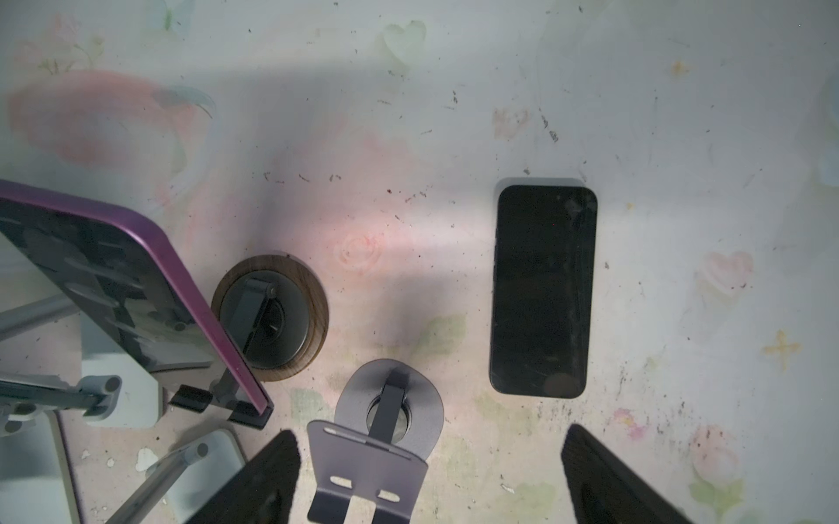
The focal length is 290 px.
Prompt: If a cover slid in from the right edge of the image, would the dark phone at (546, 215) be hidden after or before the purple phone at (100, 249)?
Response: before

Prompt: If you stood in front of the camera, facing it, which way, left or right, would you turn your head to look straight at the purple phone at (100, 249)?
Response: right

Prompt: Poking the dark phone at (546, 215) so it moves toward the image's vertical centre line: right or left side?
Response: right

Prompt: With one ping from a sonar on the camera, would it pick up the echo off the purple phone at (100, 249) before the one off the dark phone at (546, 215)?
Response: yes

